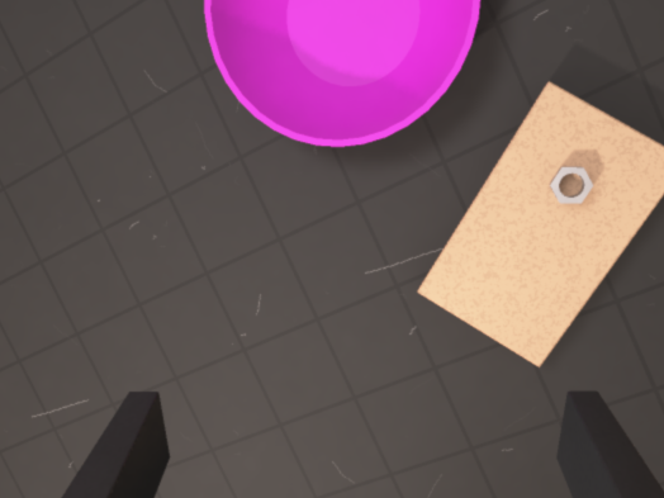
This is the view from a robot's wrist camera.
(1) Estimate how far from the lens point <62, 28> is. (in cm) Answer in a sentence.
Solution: The camera is separated from point <62, 28> by 36 cm.
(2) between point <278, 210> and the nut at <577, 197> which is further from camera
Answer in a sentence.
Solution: In this photo, of point <278, 210> and the nut at <577, 197>, the more distant one is point <278, 210>.
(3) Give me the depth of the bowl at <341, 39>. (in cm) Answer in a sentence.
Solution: From where the picture was taken, the bowl at <341, 39> is about 32 cm away.
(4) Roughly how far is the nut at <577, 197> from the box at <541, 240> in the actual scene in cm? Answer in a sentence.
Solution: The Euclidean distance from the nut at <577, 197> to the box at <541, 240> measures 3 cm.
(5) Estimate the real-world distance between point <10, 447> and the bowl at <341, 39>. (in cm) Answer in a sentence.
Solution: Point <10, 447> and the bowl at <341, 39> are 34 cm apart.
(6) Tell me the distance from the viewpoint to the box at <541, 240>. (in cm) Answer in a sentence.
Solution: The box at <541, 240> sits 30 cm from the camera.
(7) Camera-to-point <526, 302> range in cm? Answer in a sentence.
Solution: By my estimate, point <526, 302> is 30 cm from the camera.
